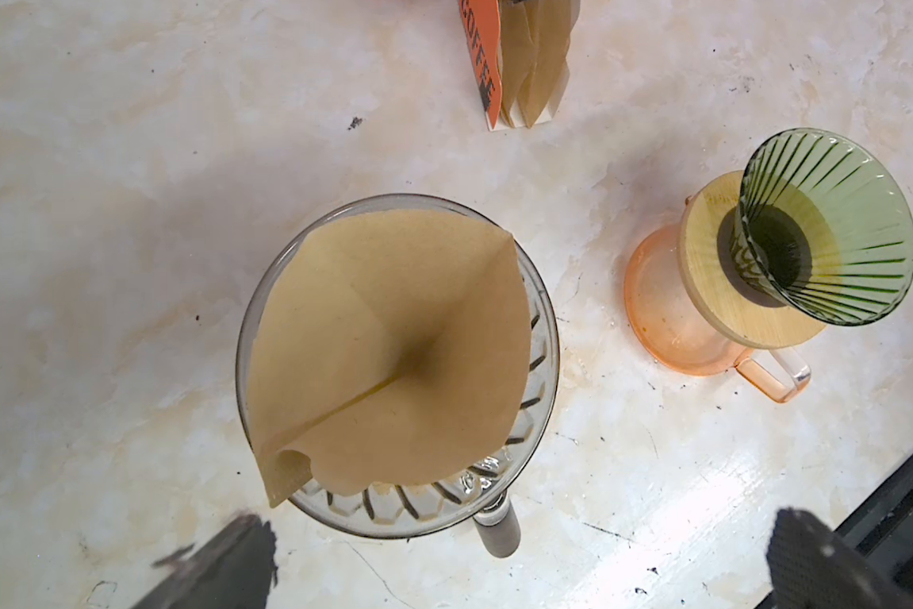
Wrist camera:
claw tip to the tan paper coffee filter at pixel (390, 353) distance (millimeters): 153
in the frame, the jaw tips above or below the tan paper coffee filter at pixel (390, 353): below
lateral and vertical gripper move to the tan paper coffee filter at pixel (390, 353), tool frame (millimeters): 54 left, then 58 down
